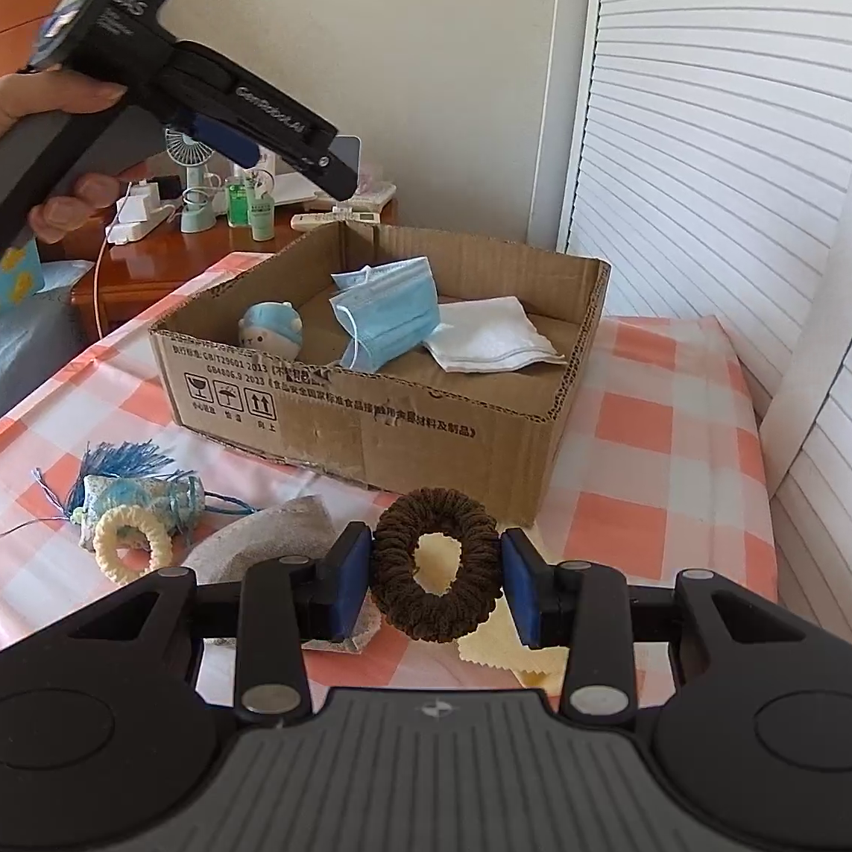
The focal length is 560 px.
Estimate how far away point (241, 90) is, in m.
0.188
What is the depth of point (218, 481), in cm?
32.2
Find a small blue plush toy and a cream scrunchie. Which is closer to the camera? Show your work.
Small blue plush toy: pixel (273, 332), depth ≈ 35.9 cm
Cream scrunchie: pixel (132, 548), depth ≈ 26.6 cm
Compare the depths: 26.6 < 35.9
Closer: cream scrunchie
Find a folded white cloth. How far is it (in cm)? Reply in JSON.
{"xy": [493, 346], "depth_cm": 40.7}
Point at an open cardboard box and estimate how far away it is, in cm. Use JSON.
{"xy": [382, 414], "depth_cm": 28.0}
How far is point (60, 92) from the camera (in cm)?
15.0
